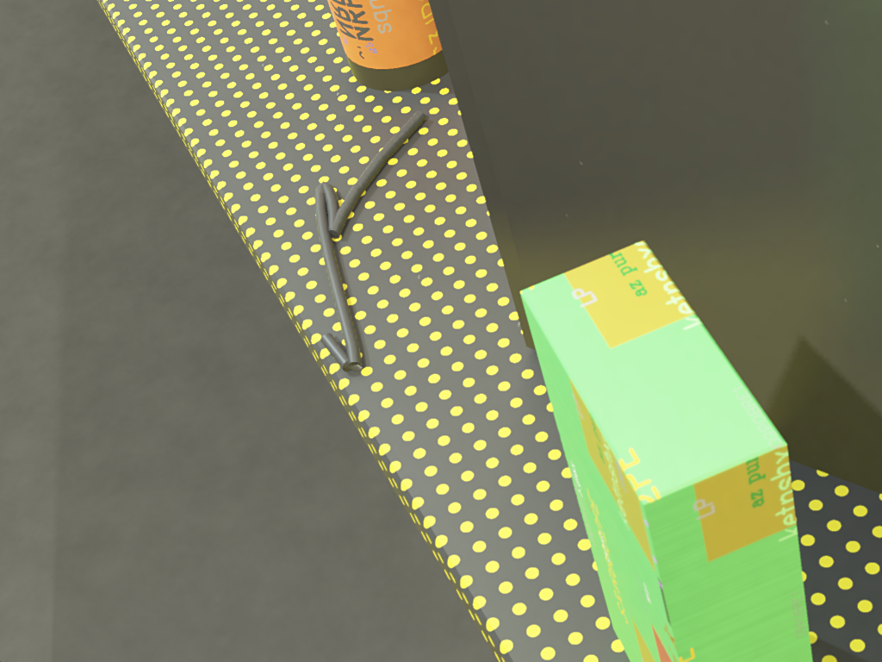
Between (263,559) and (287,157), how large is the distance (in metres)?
0.968

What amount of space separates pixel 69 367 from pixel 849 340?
1607 mm

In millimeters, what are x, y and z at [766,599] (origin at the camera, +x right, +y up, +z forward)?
(89, -73, 419)

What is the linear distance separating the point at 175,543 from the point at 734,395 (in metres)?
1.427

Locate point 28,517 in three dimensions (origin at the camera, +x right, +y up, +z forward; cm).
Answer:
(-49.2, -22.3, 183.2)

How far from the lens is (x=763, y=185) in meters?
0.494

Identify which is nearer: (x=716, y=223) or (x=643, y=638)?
(x=643, y=638)

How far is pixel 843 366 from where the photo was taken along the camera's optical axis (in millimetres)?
534

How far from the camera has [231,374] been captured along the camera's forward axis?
1.922m

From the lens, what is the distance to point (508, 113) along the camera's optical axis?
0.549 metres

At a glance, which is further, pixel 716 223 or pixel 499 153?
pixel 499 153

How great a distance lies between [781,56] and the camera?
45.1cm

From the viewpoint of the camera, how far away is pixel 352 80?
33.08 inches

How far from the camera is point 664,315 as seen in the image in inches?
16.43

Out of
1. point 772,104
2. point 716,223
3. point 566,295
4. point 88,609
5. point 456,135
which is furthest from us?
point 88,609

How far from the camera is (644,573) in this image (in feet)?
1.384

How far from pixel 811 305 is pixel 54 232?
1.832 m
